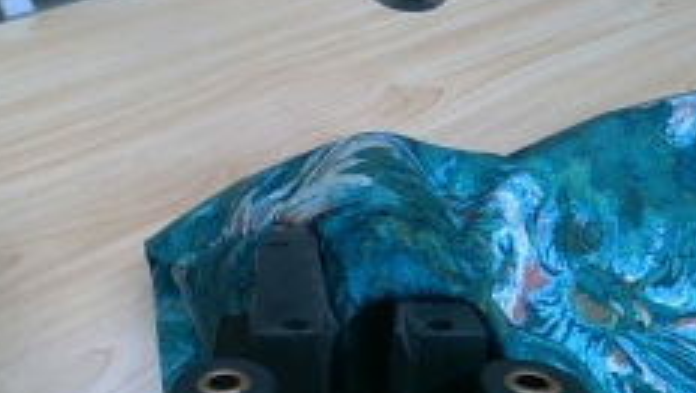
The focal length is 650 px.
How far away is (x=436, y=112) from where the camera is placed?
353 millimetres

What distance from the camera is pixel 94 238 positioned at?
0.28m

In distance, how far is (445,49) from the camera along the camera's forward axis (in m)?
0.39

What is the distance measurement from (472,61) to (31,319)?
27.0 centimetres

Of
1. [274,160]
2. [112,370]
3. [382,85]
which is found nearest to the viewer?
[112,370]

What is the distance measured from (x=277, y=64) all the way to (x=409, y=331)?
0.30 meters

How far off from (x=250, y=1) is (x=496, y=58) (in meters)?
0.15

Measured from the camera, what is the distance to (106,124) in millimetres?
323

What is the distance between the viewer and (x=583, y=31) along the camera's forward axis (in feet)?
1.36

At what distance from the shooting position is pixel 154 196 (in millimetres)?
295

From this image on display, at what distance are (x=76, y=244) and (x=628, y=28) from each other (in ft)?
1.12

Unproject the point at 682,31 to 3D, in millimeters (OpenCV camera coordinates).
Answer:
(199, -98, 423)

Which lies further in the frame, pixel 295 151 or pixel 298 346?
pixel 295 151

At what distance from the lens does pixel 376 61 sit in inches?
14.85

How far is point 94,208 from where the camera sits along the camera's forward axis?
0.29 m

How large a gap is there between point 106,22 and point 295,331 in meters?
0.35

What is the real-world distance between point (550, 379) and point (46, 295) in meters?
0.23

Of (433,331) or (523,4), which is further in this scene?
(523,4)

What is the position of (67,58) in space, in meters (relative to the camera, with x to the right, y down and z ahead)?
(-0.157, -0.077, 0.356)

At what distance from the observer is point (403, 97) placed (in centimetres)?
35.8

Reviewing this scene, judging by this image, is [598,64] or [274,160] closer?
[274,160]

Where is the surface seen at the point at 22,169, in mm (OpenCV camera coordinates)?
(-156, -13, 298)

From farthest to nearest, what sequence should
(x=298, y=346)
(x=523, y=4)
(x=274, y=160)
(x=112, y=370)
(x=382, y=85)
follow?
(x=523, y=4), (x=382, y=85), (x=274, y=160), (x=112, y=370), (x=298, y=346)
